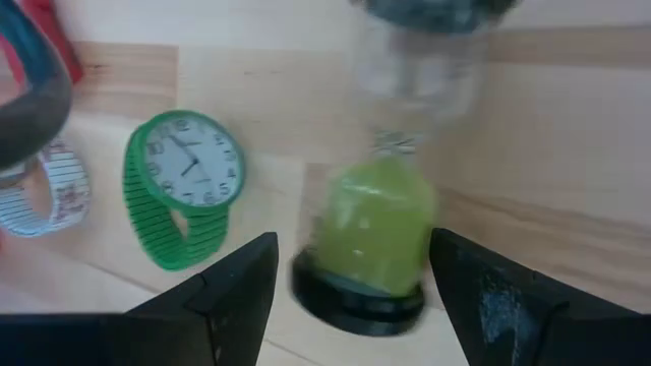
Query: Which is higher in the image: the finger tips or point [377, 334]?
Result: the finger tips
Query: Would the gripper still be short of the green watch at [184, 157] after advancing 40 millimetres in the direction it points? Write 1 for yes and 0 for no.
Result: 0
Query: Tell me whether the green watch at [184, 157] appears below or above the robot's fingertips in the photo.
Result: above
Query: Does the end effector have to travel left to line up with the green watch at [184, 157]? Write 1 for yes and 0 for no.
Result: 1
